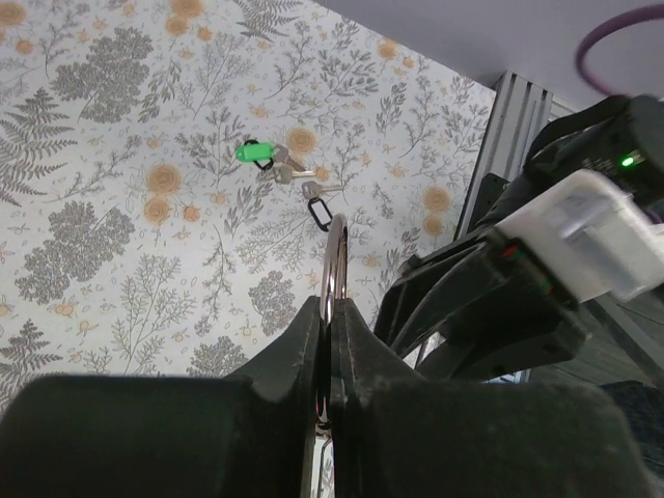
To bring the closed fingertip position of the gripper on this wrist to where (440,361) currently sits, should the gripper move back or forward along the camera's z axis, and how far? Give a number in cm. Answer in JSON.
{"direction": "forward", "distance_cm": 9.7}

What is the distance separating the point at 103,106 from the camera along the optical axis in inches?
19.57

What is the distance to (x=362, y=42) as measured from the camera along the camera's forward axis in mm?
622

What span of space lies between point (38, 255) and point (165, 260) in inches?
5.08

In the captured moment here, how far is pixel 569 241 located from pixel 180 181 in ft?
1.431

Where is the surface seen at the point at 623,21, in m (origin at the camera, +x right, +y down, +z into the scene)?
(0.398, -0.321, 0.551)

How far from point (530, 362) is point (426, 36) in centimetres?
61.8

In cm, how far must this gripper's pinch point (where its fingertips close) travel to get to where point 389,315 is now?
12.9

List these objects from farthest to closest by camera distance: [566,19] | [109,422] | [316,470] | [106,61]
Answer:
[566,19] > [106,61] > [316,470] > [109,422]

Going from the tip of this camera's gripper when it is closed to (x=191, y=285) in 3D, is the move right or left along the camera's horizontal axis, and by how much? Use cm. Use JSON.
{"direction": "left", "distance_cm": 15.7}

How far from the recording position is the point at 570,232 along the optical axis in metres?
0.169

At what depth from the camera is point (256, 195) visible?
0.504 metres

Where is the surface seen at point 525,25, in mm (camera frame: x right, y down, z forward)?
(287, -344, 599)

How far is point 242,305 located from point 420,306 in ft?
0.920

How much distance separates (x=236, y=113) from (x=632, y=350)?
0.894 metres

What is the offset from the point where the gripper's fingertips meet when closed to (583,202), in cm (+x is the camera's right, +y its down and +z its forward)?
(10.6, -4.0, 1.4)

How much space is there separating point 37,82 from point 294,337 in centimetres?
57.4

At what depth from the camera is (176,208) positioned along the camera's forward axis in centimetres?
47.7

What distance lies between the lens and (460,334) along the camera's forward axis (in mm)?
246

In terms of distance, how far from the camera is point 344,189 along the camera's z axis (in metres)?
0.534

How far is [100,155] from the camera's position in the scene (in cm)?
47.7

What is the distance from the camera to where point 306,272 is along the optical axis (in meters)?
0.487

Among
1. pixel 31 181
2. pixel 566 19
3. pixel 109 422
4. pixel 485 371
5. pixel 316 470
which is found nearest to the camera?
pixel 109 422

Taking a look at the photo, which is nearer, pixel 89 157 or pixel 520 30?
pixel 89 157

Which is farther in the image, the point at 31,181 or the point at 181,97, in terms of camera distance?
the point at 181,97

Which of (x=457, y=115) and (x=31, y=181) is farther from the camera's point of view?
(x=457, y=115)

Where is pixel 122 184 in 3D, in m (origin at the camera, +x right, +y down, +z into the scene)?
(-0.249, -0.083, 0.472)
